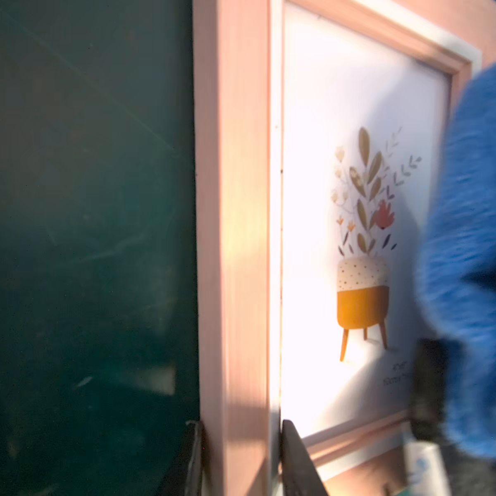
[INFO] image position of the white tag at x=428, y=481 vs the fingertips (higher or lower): lower
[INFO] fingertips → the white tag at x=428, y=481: 78 millimetres
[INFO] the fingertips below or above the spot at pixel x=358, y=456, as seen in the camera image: above
